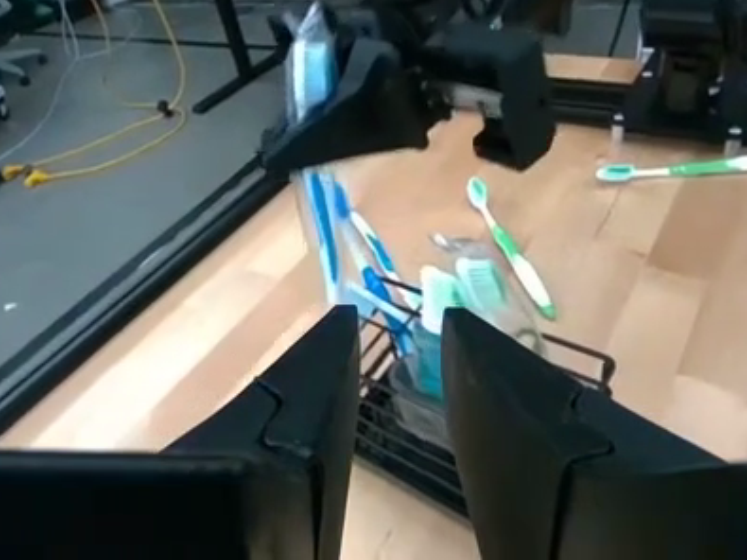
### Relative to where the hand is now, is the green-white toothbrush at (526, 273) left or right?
right

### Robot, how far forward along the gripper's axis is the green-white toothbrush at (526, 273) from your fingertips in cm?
37.6 centimeters

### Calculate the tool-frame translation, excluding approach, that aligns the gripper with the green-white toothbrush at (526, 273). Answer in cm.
14.6 centimeters right / 15.9 centimeters down

